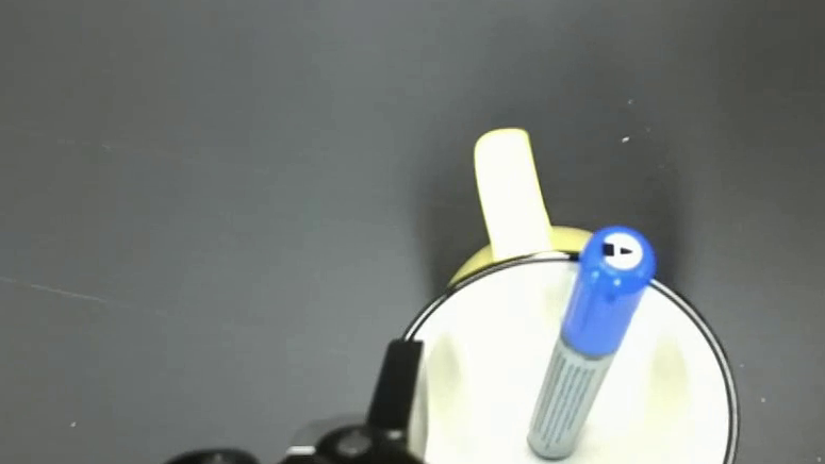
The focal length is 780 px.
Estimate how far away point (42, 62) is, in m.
0.282
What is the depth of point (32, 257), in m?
0.299
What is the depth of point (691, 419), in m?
0.207
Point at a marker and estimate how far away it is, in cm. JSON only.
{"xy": [579, 354], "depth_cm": 19.5}
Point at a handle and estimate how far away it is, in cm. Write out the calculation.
Location: (511, 189)
Opposite edges: (478, 198), (540, 187)
Size in the image = sqrt((540 - 478)**2 + (198 - 187)**2) = 63 px
Physical size ~ 1.7 cm
Depth = focal length * physical size / size in the image = 780 * 1.7 / 63 = 21.0 cm
